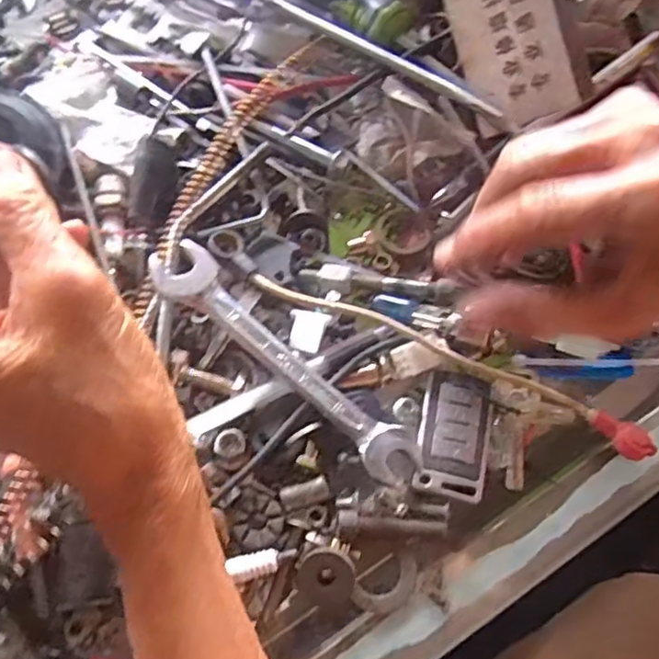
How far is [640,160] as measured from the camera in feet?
0.725

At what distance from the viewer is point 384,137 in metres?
0.337

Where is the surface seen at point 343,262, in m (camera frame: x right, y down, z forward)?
(0.006, -0.032, 0.320)

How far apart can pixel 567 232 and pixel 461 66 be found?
0.475 feet

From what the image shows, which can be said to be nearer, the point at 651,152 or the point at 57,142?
the point at 651,152

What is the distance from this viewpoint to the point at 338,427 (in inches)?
10.98

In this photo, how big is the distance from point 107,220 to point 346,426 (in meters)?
0.156

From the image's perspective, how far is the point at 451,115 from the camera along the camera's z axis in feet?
1.072

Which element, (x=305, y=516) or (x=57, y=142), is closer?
(x=305, y=516)

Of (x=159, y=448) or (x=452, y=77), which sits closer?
(x=159, y=448)

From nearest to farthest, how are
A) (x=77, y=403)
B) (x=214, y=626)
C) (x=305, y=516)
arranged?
(x=77, y=403), (x=214, y=626), (x=305, y=516)

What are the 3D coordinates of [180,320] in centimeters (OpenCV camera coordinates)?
(-7.2, -0.4, 30.2)

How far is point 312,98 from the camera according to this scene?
350mm

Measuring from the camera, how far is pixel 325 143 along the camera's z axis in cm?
34.4

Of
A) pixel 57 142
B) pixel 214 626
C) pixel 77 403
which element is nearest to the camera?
pixel 77 403

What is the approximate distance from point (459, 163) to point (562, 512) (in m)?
0.177

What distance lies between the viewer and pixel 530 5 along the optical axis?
12.69 inches

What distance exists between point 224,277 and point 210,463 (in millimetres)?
89

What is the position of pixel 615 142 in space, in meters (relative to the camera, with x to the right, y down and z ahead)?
(0.096, -0.062, 0.227)

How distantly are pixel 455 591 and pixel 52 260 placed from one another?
0.691 ft

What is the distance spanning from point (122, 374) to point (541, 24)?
0.264m

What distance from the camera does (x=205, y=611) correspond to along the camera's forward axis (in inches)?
8.00

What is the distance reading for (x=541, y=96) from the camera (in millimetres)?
326
